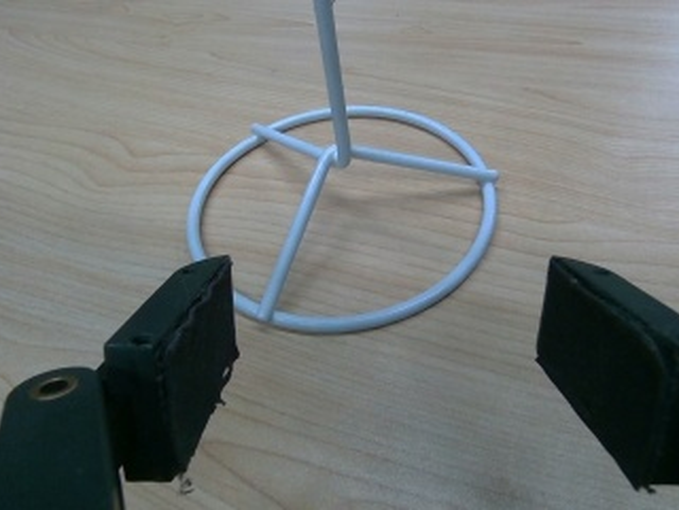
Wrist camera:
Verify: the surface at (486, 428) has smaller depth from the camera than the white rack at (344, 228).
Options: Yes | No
Yes
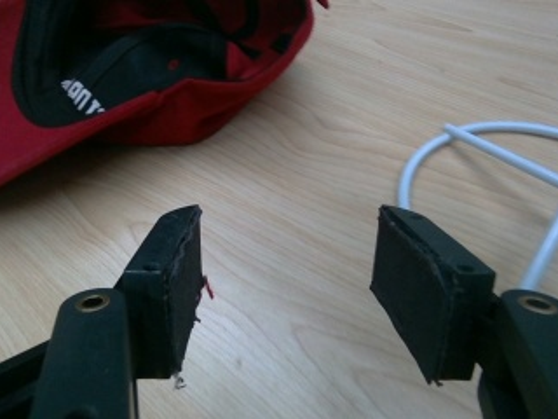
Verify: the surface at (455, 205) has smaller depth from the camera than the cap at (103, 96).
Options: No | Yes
Yes
